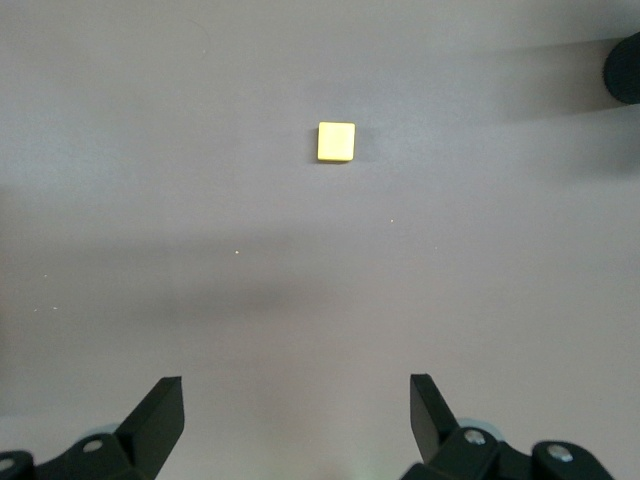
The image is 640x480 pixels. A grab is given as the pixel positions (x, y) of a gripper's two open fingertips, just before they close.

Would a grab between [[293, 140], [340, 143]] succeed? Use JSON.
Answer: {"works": false, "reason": "finger_hits_object"}

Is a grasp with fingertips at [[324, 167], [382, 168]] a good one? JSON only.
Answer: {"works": false, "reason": "slips"}

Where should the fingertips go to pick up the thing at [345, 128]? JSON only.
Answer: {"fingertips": [[311, 142], [359, 143]]}

